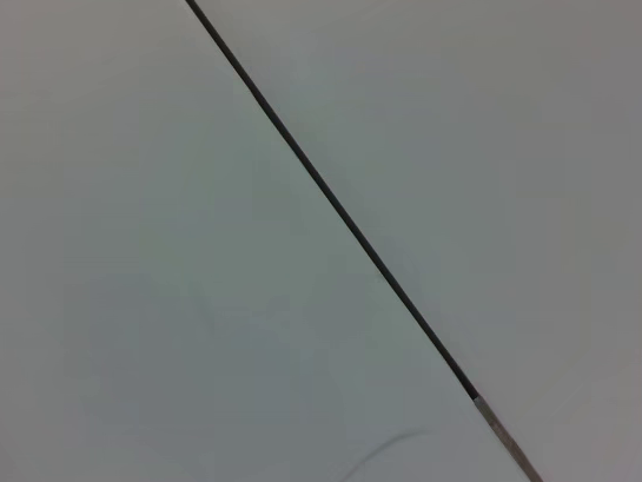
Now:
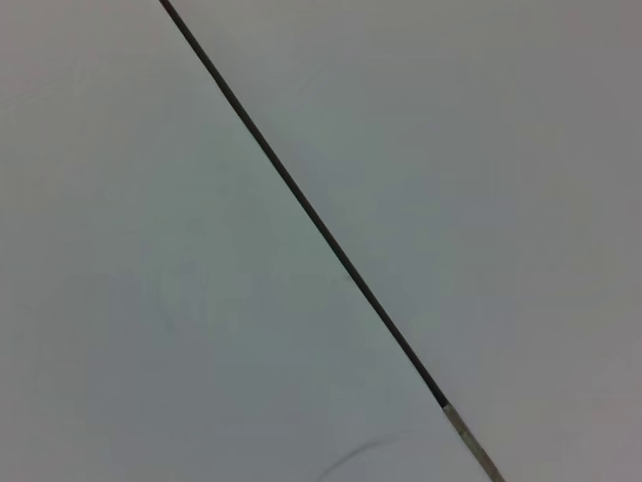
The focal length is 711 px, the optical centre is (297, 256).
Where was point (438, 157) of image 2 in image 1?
[465, 159]
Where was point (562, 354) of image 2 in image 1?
[589, 347]
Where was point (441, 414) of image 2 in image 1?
[471, 405]
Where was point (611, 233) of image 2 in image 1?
[635, 230]
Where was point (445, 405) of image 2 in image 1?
[476, 398]
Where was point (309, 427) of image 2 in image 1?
[344, 419]
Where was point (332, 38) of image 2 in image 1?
[361, 47]
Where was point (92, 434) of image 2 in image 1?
[139, 426]
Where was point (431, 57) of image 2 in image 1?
[456, 63]
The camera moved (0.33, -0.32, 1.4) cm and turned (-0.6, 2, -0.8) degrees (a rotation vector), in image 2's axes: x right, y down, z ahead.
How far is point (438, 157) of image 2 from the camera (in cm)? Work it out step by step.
Match in image 1: (465, 159)
Lens distortion: small
Without the rotation = (465, 159) rotated by (0.6, -2, 0.8) degrees = (441, 154)
Shift in x = 441 − 438 = 3 px, too small to triangulate
Depth ≈ 28.9 cm
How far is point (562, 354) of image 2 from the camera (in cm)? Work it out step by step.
Match in image 1: (589, 347)
Lens distortion: small
Without the rotation = (589, 347) rotated by (0.6, -2, 0.8) degrees = (559, 342)
Shift in y = 342 − 354 = -12 px
Pixels from centre = 342 − 256 = 86 px
Depth = (focal length × move down − pixels from centre × move ahead) / shift = (711 × (-0.32) − 86 × 1.4) / (-12) = (-227.52 − 120.4) / (-12) = -347.92 / (-12) = 29.0 cm
